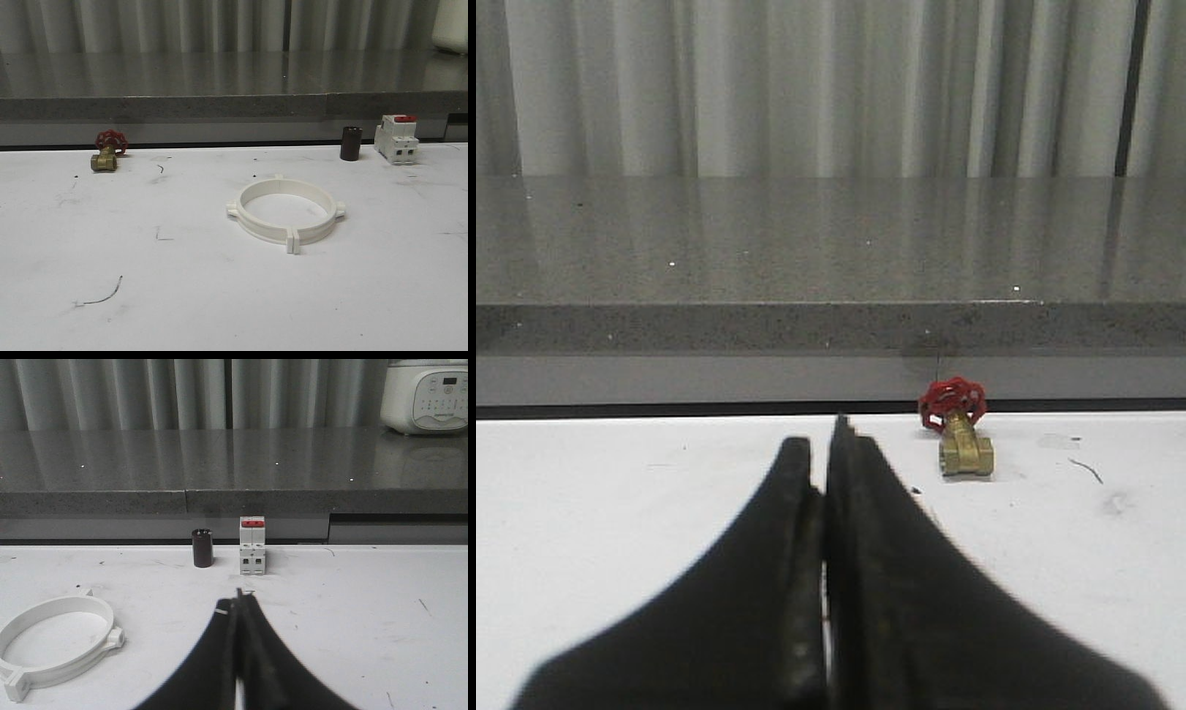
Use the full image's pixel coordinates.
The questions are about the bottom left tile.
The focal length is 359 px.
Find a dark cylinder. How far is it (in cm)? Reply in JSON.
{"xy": [203, 549], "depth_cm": 51.7}
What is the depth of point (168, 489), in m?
0.570
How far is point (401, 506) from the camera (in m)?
0.550
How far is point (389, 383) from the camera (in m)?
0.915
